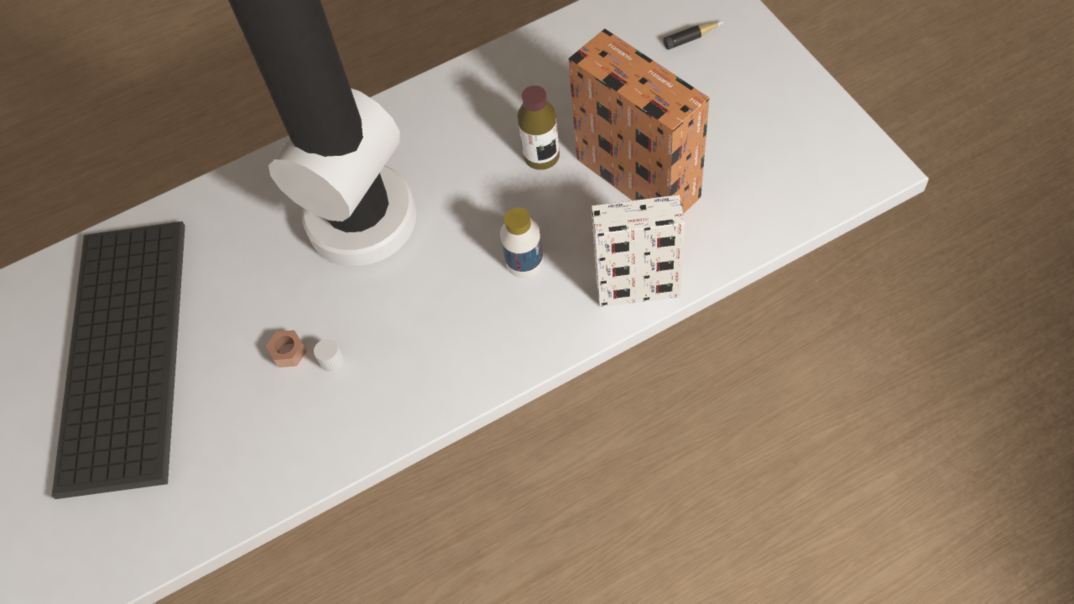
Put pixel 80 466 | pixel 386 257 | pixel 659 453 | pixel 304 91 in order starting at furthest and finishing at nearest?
pixel 659 453
pixel 386 257
pixel 80 466
pixel 304 91

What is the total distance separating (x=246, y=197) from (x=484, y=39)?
45.80 inches

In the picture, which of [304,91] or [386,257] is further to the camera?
[386,257]

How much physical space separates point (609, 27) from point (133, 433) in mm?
829

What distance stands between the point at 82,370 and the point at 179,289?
14.9 cm

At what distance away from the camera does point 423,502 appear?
1.913m

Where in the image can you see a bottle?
(521,243)

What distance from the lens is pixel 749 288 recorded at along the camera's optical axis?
2074 mm

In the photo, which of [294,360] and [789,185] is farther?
[789,185]

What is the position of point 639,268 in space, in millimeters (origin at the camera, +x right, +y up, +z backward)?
(117, 38, -1222)

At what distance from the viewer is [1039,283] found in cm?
202.7

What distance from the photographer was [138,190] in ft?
7.608

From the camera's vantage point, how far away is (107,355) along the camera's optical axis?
1.294 m

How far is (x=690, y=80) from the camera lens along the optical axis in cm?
145.2

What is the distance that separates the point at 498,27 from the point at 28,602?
1.681 metres

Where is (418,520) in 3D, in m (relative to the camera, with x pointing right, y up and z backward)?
(-0.210, -0.386, -1.897)

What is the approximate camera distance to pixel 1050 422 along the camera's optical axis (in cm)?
189.0

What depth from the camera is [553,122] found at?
1.334 metres
